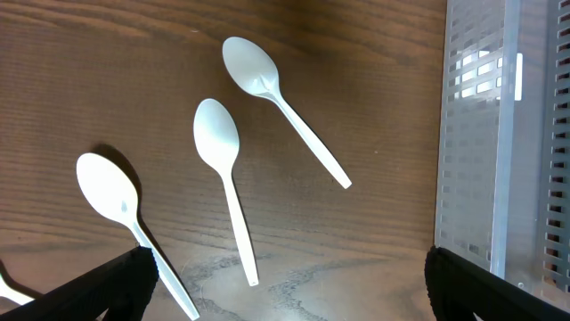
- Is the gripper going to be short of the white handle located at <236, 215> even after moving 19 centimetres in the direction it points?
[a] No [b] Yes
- a
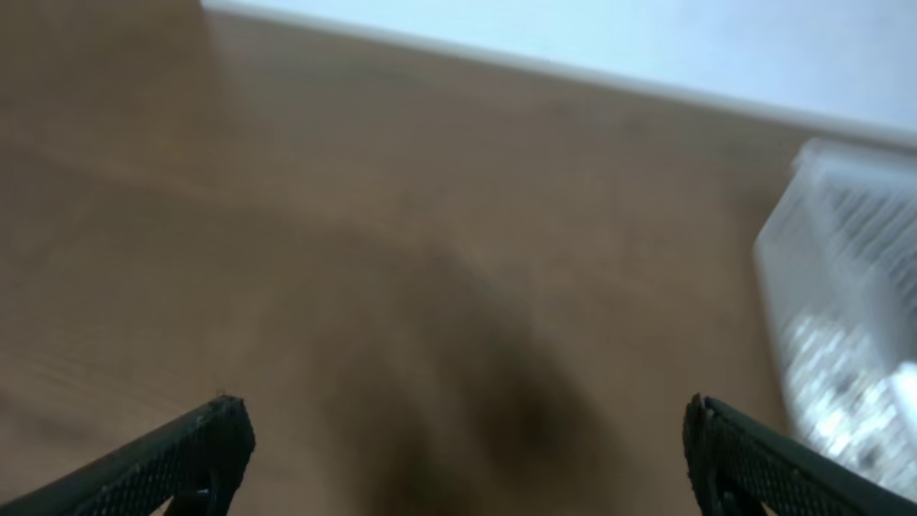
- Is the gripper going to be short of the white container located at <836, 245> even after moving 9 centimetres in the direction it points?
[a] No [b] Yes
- b
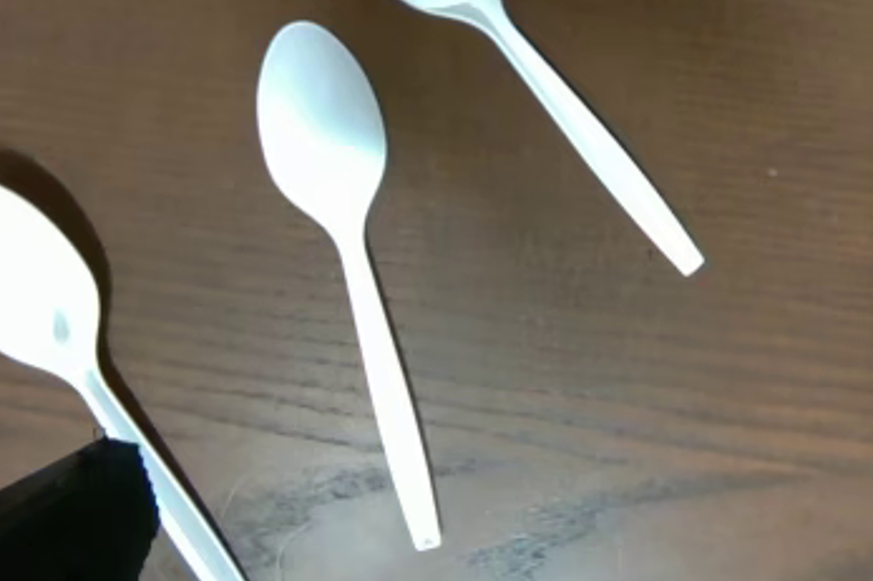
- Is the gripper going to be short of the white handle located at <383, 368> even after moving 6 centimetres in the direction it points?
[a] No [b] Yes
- b
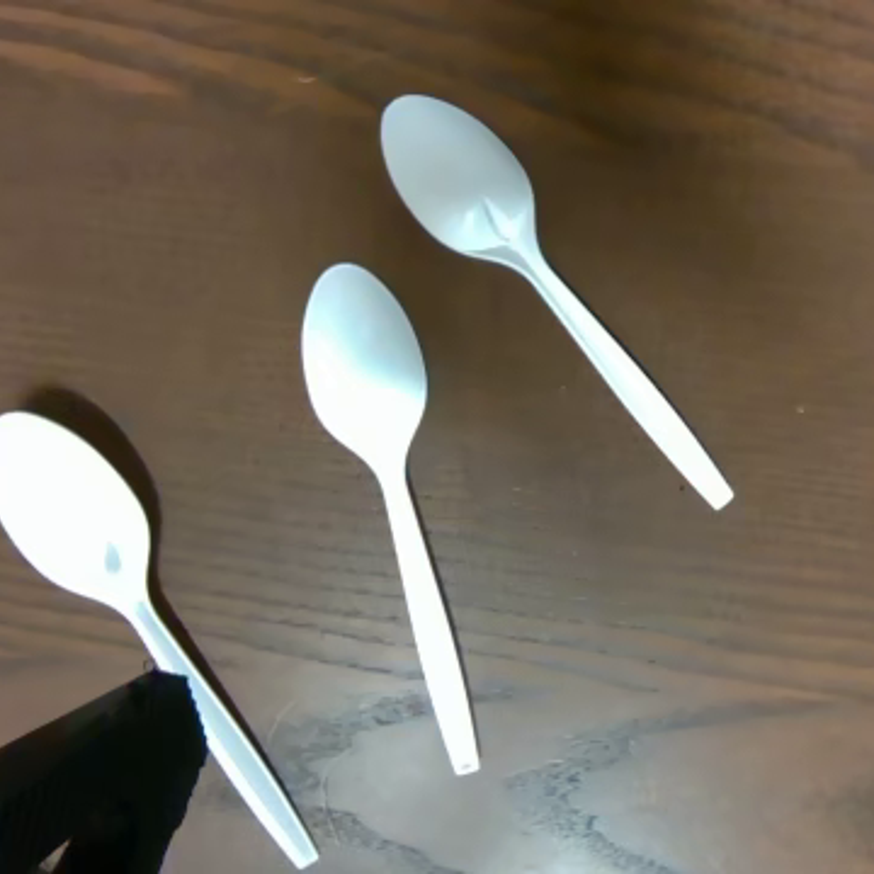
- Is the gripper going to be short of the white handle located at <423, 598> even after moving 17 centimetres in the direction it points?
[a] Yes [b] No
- b
